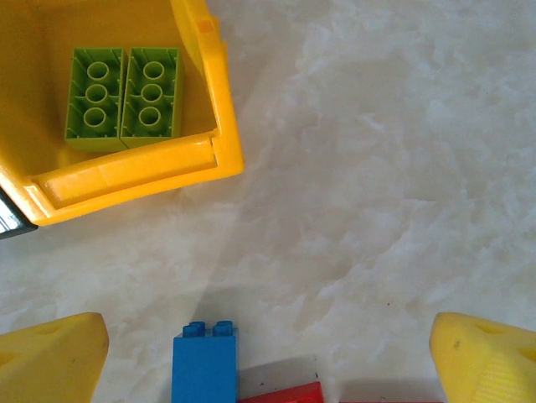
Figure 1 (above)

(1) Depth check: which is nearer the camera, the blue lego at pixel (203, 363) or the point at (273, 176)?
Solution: The blue lego at pixel (203, 363)
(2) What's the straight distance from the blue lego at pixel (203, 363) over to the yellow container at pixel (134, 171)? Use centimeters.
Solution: 10.6 cm
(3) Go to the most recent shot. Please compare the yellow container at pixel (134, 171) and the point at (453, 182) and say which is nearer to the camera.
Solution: The yellow container at pixel (134, 171)
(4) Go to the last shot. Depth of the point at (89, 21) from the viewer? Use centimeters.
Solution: 23.8 cm
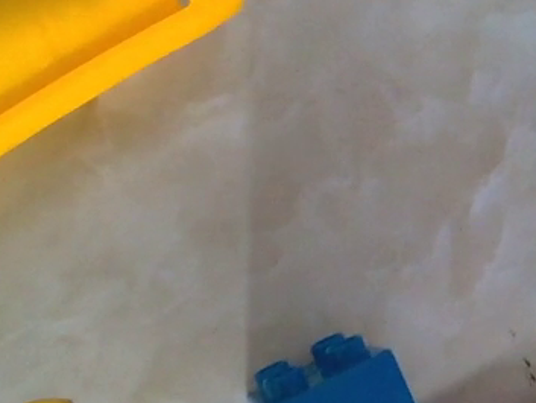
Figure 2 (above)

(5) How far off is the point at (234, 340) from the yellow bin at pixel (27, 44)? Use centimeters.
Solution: 8.6 cm
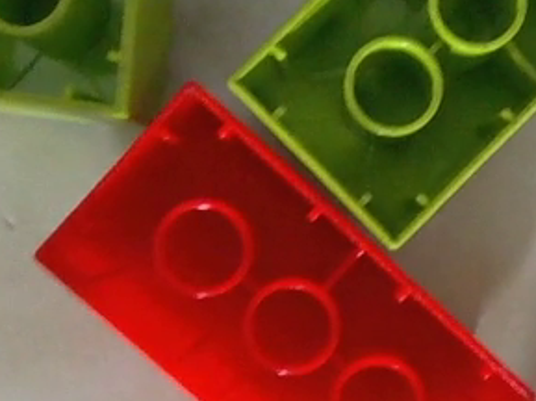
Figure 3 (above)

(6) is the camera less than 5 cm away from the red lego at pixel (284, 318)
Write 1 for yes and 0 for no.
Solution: 0
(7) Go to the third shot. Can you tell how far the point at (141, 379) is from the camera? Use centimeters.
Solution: 12.3 cm
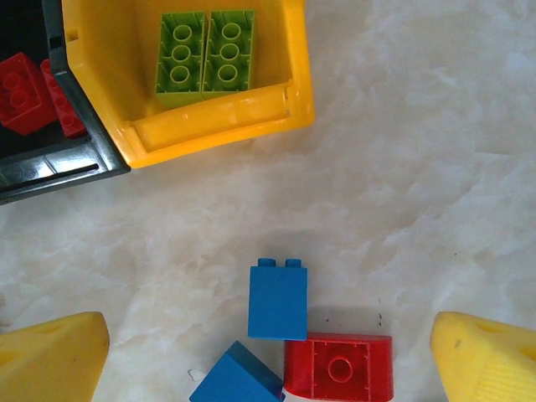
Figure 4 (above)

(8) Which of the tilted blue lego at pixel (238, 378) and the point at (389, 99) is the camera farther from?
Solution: The point at (389, 99)
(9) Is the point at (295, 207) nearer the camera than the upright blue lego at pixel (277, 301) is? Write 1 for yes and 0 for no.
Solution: 0
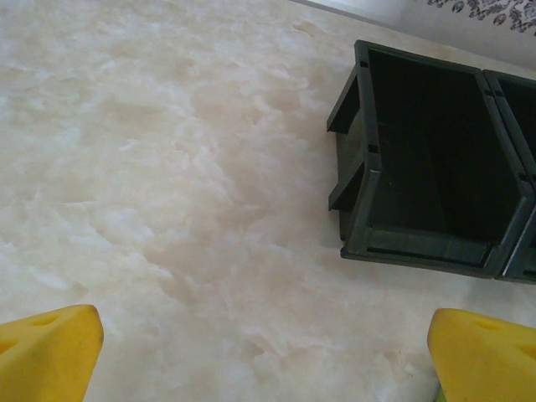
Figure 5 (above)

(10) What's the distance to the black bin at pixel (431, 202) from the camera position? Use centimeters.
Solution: 30.2 cm
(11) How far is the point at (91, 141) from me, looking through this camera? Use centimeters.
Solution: 27.5 cm
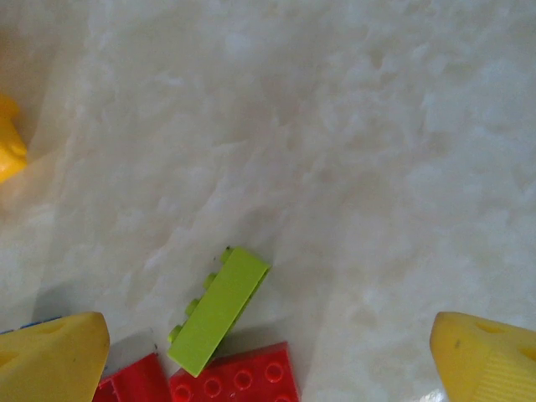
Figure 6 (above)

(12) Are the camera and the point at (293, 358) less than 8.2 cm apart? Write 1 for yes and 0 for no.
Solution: 0
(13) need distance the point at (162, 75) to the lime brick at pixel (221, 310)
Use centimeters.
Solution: 15.8 cm
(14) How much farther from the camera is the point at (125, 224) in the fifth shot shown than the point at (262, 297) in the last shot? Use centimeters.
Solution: 5.2 cm
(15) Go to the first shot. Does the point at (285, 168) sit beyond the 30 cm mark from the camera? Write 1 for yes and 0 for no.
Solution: 0
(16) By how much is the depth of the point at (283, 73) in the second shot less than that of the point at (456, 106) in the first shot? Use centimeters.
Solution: 6.5 cm
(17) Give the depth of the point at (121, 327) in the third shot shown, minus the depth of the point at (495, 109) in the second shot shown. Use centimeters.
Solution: -8.2 cm
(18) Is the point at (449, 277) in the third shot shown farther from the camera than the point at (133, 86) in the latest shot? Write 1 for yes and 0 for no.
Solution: 0
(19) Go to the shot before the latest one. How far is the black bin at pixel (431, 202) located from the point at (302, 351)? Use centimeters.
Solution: 18.3 cm
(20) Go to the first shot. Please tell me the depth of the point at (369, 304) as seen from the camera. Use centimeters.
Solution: 20.5 cm
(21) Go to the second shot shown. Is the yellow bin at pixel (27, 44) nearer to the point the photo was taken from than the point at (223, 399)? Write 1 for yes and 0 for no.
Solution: 1
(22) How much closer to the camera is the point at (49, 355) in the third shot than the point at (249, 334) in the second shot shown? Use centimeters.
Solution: 3.4 cm
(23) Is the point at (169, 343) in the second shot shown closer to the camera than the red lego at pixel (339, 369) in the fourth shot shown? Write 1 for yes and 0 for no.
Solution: 1
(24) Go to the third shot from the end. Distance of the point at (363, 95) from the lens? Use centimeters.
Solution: 23.2 cm
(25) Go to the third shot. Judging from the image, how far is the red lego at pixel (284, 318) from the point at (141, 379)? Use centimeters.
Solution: 3.3 cm
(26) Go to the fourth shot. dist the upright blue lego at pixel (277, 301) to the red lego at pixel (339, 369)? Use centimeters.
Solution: 5.1 cm
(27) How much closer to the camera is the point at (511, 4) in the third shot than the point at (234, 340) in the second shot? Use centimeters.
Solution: 5.9 cm
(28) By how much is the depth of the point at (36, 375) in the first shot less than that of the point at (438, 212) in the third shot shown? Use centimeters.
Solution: 5.1 cm
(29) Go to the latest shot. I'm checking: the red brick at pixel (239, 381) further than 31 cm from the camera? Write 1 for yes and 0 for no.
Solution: 0
